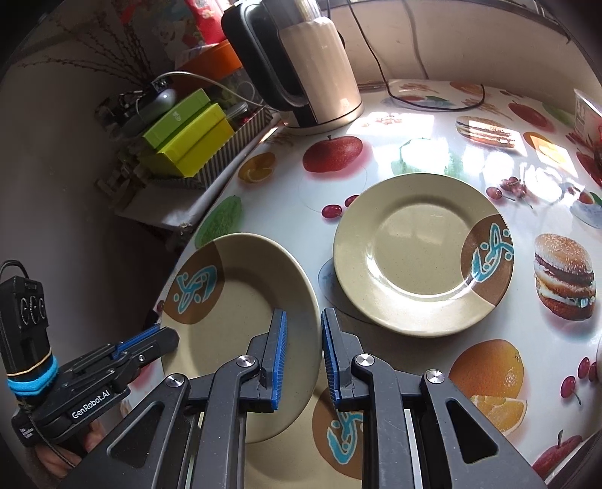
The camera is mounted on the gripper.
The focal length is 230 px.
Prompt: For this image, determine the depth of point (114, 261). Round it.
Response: Approx. 30 in.

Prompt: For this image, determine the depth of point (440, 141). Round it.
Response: Approx. 9 in.

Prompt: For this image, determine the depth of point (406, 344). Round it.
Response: Approx. 6 in.

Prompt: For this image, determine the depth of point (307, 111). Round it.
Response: Approx. 11 in.

